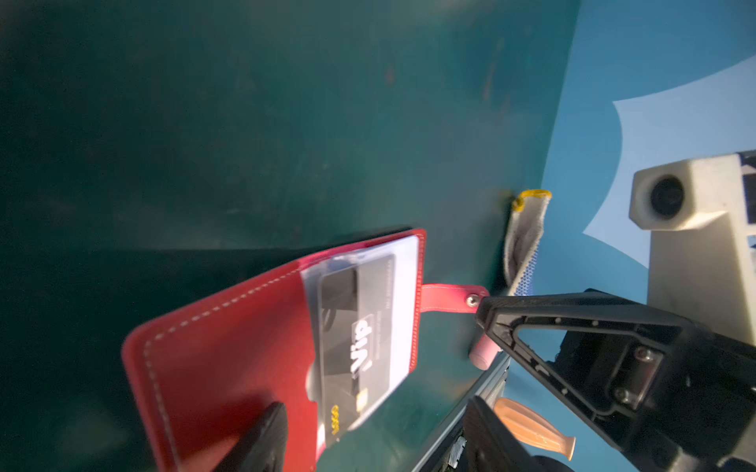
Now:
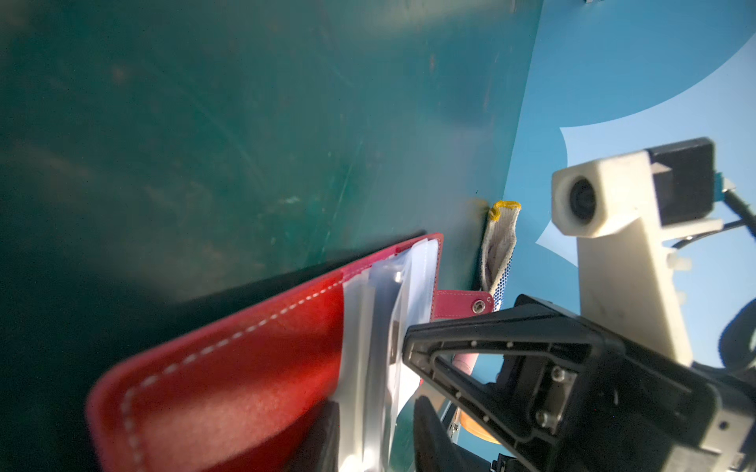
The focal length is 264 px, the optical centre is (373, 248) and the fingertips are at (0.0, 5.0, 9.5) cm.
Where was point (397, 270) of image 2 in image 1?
[361, 266]
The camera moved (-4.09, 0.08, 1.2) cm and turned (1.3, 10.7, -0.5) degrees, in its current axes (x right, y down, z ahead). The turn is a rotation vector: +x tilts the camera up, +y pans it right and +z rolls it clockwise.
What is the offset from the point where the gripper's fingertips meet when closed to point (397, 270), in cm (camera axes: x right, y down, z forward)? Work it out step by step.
In image 1: (361, 266)
Lens distortion: small
Without the rotation = (361, 266) rotated by (-1.3, -10.7, 0.5) degrees = (310, 272)
Shift in x = 310 - 397 = -87 px
Pixels from centre = 310 - 373 = -63 px
Depth = (focal length * move right - pixels from centre * move ahead) / shift = (264 * (-4.09) - (-63) * 1.2) / (-87) = (-1079.76 - (-75.6)) / (-87) = -1004.16 / (-87) = 11.5 cm
Right of the camera = (x - centre x) * depth / focal length = (397 - 373) * 11.5 / 264 = 1.0 cm
Down from the camera = (y - centre y) * depth / focal length = (270 - 248) * 11.5 / 264 = 1.0 cm
Offset = (right, down, depth) - fingertips = (1.0, 1.0, 11.5) - (0.0, 5.0, 9.5) = (1.0, -4.0, 2.0) cm
Between the fingers? no
